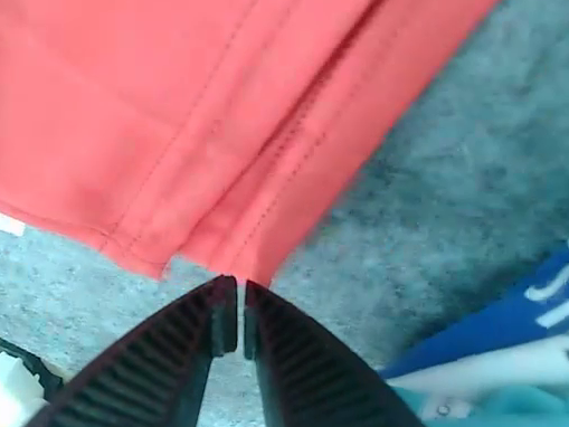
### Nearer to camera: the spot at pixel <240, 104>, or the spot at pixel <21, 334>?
The spot at pixel <240, 104>.

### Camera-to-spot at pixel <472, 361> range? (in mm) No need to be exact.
Roughly 123 mm.

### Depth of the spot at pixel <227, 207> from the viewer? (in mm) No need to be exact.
Roughly 135 mm.

